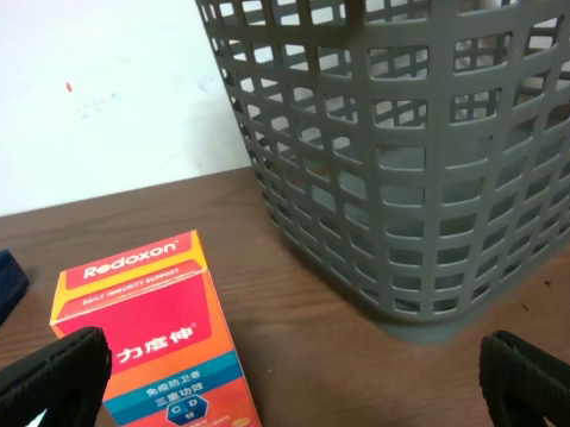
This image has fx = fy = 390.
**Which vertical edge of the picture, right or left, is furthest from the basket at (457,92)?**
left

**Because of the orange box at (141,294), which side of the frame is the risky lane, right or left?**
left

